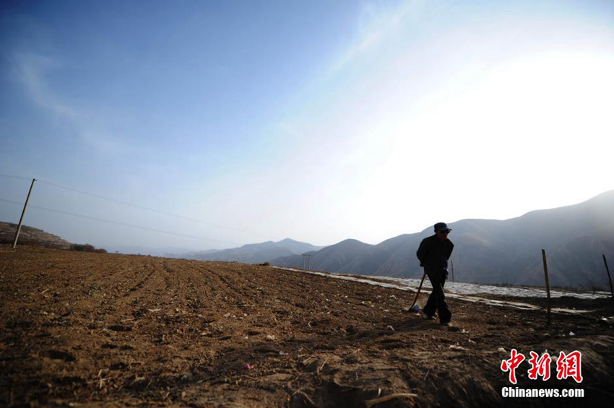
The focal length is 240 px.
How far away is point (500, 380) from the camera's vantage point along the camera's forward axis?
300 cm

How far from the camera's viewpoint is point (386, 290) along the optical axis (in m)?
12.7

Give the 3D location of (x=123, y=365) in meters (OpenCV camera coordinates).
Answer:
(-2.39, 2.11, 3.18)

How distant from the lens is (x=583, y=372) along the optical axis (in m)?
3.13

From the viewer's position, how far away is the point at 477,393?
2803 millimetres

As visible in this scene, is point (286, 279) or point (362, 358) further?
point (286, 279)

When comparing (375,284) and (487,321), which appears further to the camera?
(375,284)

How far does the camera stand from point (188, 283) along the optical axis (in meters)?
11.1

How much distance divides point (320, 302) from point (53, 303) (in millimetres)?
7002

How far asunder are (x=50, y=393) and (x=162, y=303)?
496 cm

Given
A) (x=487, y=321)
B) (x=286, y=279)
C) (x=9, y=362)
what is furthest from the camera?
(x=286, y=279)

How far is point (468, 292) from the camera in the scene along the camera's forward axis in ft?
54.1

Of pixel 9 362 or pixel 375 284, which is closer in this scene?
pixel 9 362

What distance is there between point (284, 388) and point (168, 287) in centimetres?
876

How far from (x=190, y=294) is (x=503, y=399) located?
860 centimetres

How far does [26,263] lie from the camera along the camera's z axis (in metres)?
12.0

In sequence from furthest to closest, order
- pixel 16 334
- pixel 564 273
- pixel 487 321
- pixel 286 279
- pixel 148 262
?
1. pixel 564 273
2. pixel 148 262
3. pixel 286 279
4. pixel 487 321
5. pixel 16 334

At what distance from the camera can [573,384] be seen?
9.70 ft

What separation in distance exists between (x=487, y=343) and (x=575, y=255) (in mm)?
96194

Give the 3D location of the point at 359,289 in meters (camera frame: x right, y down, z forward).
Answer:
(2.65, 4.36, 12.34)

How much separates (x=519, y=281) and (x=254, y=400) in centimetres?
9302

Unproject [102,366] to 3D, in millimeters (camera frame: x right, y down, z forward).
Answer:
(-2568, 2038, 3053)

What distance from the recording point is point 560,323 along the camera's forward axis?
21.3 feet
